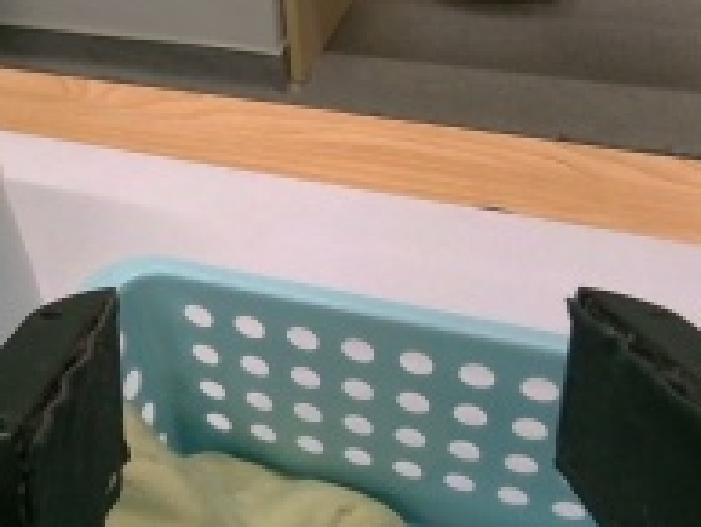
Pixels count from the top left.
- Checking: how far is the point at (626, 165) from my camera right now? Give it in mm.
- 399 mm
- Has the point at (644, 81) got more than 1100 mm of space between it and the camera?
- yes
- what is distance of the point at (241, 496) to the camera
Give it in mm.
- 225 mm
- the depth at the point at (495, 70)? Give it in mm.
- 1574 mm
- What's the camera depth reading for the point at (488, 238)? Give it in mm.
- 336 mm
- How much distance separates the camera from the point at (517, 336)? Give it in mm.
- 186 mm
